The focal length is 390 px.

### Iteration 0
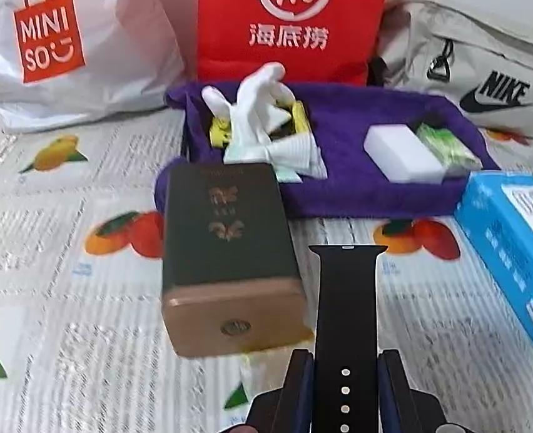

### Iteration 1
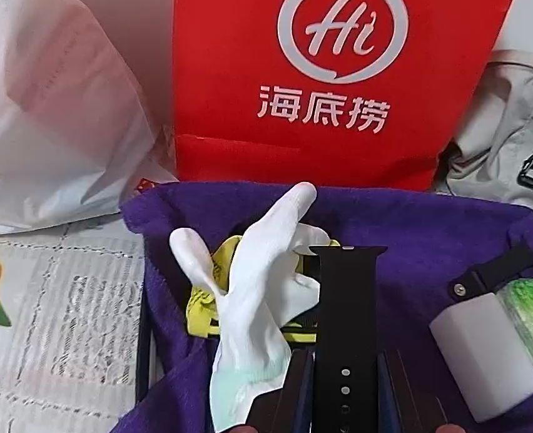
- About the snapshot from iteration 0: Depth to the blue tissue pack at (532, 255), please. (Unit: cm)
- 24.0 cm
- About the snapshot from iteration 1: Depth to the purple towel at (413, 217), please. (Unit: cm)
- 30.5 cm
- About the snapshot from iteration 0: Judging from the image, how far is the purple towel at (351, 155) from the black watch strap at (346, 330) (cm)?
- 30.8 cm
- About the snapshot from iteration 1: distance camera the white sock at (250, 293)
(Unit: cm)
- 18.7 cm
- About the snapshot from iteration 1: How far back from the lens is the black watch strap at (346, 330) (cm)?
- 12.4 cm
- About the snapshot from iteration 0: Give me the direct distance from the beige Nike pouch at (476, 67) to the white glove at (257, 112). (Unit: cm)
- 32.8 cm
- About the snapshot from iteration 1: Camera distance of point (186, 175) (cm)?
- 32.6 cm
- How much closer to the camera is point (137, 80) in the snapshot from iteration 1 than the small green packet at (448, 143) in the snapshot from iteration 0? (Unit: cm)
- 9.4 cm
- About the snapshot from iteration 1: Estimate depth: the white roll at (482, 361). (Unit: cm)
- 20.0 cm
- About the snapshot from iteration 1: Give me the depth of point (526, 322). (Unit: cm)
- 23.0 cm
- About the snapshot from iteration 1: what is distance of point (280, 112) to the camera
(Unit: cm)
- 27.9 cm
